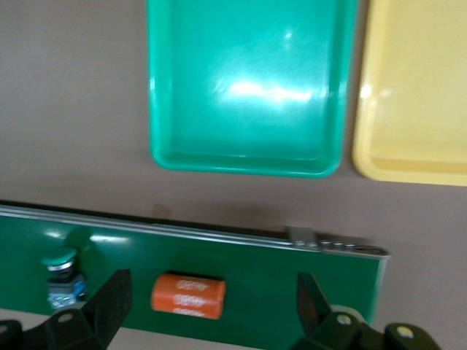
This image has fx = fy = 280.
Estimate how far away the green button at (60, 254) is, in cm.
35.2
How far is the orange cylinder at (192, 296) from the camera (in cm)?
34.7
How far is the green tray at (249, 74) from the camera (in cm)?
35.4
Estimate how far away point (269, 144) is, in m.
0.386
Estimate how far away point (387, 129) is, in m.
0.363
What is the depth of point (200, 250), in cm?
35.6
